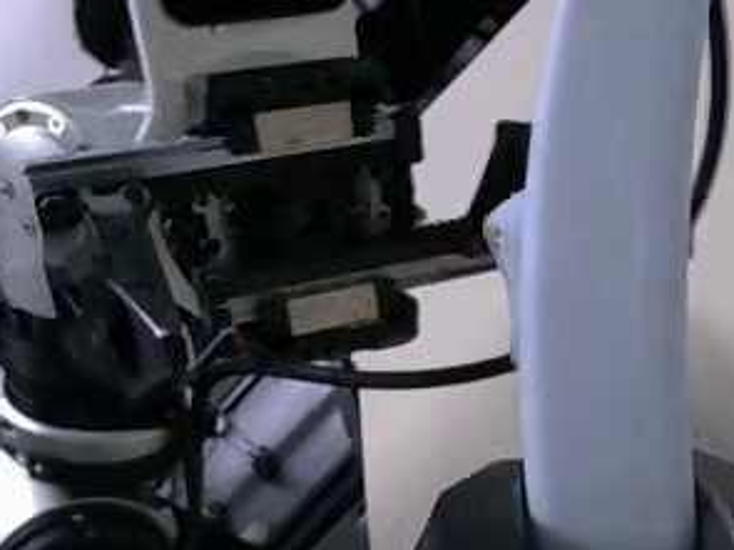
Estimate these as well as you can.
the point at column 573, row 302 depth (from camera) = 0.081 m
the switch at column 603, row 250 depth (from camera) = 0.082 m
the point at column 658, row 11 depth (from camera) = 0.087 m
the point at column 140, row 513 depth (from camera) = 0.377 m
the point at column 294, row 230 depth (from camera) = 0.216 m
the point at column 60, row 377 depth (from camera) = 0.338 m
